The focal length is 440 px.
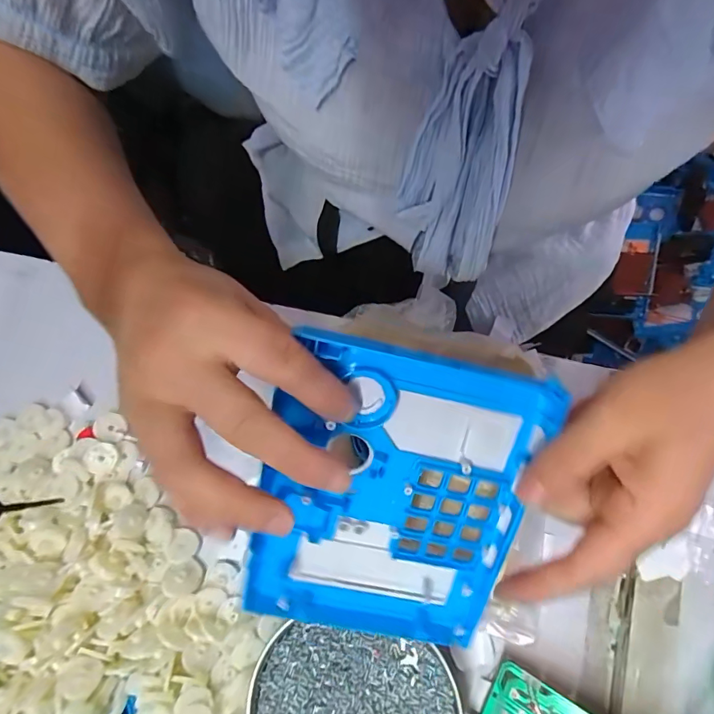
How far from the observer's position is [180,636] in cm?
30.5

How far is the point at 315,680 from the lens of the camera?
0.29 meters

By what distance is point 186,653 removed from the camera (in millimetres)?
303

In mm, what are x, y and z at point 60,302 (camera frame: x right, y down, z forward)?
(-250, -46, 402)

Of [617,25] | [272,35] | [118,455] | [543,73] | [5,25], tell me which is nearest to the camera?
[617,25]

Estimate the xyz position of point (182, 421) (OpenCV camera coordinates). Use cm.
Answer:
(-6.9, 2.6, 18.5)

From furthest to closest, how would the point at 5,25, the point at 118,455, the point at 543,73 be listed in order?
the point at 118,455
the point at 5,25
the point at 543,73

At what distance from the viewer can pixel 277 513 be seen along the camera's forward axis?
0.619ft

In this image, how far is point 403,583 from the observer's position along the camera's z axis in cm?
24.6

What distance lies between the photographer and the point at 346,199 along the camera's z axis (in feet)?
1.06

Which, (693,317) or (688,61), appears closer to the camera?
(688,61)

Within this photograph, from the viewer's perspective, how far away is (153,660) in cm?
30.2

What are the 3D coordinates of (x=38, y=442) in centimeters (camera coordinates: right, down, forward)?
(-24.4, 6.7, 36.3)

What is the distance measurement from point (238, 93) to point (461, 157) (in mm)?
779

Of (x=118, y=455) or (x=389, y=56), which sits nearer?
(x=389, y=56)

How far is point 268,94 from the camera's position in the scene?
255 millimetres

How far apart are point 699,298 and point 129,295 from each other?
75.3cm

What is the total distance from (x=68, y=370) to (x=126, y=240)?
0.20m

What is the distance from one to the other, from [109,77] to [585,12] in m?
0.29

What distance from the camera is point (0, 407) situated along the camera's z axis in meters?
0.38

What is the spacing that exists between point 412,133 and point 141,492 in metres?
0.31

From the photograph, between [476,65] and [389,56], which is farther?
[389,56]

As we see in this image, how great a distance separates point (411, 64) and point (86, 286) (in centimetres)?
19.5
